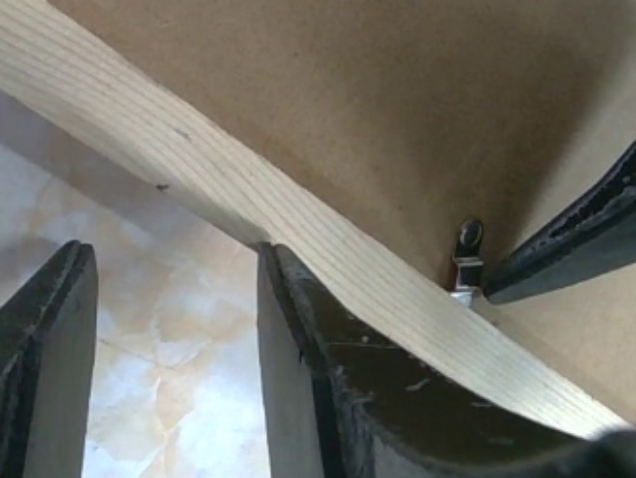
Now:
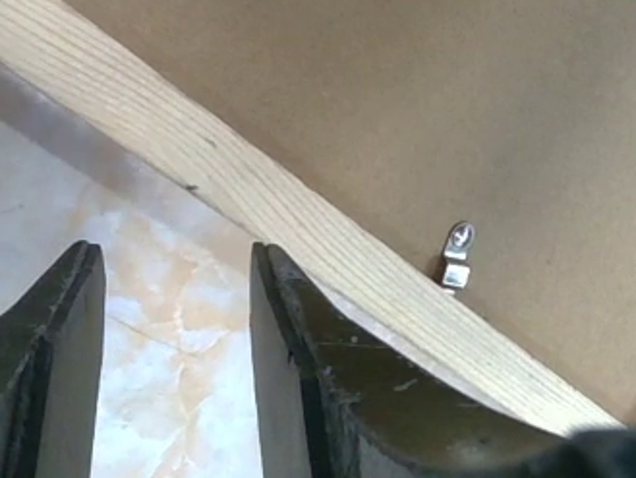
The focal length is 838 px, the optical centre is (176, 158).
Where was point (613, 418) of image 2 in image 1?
[632, 424]
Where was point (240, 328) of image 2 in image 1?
[227, 335]
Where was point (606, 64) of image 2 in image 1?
[633, 41]
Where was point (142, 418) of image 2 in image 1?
[115, 439]
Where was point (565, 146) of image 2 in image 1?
[587, 132]
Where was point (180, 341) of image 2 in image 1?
[157, 353]
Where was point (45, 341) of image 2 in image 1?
on the gripper
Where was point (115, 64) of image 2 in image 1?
[68, 45]
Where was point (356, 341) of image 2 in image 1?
on the gripper
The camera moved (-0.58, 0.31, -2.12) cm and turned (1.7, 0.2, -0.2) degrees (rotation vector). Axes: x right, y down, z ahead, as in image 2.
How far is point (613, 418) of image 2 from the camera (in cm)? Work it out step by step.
Match in image 1: (632, 424)
Lens distortion: small
Without the rotation = (632, 424) rotated by (-1.7, -0.2, 0.2) degrees = (632, 453)
Parallax in y = 453 - 418 = 35 px
Pixels from centre = 453 - 158 = 295 px
Depth = (focal length × move down - pixels from centre × move ahead) / parallax = (838 × 0.31 - 295 × (-2.12)) / 35 = (259.78 - (-625.4)) / 35 = 885.18 / 35 = 25.3 cm
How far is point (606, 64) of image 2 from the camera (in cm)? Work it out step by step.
Match in image 1: (633, 41)
Lens distortion: small
Without the rotation = (633, 41) rotated by (-1.7, -0.2, 0.2) degrees = (628, 68)
Parallax in x = 628 - 606 = 22 px
Pixels from centre = 628 - 176 = 452 px
Depth = (focal length × move right - pixels from centre × move ahead) / parallax = (838 × (-0.58) - 452 × (-2.12)) / 22 = (-486.04 - (-958.24)) / 22 = 472.2 / 22 = 21.5 cm
